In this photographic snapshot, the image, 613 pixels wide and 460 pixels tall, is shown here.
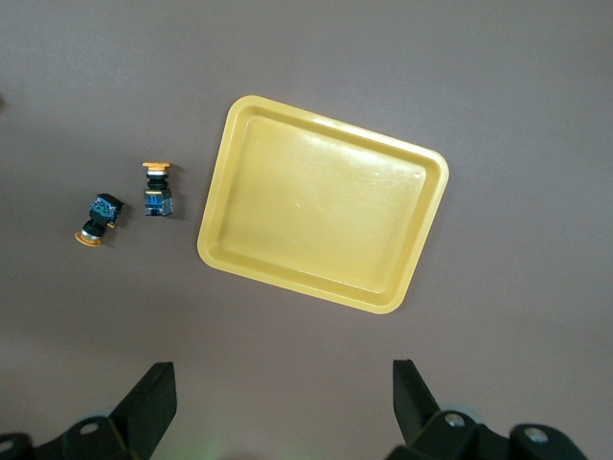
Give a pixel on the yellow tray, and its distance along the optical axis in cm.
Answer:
[326,215], 57.9 cm

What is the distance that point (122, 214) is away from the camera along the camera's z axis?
0.585 metres

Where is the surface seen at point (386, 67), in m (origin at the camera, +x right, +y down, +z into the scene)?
(0.112, -0.237, 0.534)

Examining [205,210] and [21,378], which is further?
[21,378]

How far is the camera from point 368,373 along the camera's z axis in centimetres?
63.5

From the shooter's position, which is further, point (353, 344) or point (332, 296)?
point (353, 344)

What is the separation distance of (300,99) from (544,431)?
51.9 centimetres

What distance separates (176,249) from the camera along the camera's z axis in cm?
59.5

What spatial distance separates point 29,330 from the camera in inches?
24.67

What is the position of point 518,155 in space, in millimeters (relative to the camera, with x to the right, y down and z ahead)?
(318, -115, 556)

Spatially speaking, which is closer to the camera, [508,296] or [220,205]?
[220,205]

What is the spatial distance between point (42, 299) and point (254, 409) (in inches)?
15.95

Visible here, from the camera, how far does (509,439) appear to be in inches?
3.96

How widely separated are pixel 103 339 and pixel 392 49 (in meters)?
0.656

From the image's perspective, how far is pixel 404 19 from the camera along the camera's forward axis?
52.0 cm

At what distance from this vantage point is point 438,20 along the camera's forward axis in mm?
520

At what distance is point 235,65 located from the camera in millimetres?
536

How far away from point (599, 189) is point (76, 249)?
83.1 centimetres
